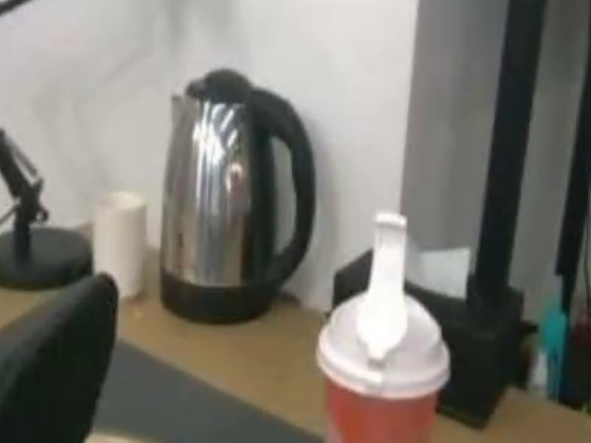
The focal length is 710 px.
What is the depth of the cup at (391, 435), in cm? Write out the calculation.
Physical size ≈ 7.0 cm
Edge pixels: (326, 437), (432, 434)
Size in pixels = √((432 − 326)² + (437 − 434)²) = 106 px
Distance = focal length × physical size / size in pixels = 710 × 7.0 / 106 = 46.9 cm
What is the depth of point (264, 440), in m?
0.73
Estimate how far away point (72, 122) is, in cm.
118.3
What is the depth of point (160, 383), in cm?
79.4
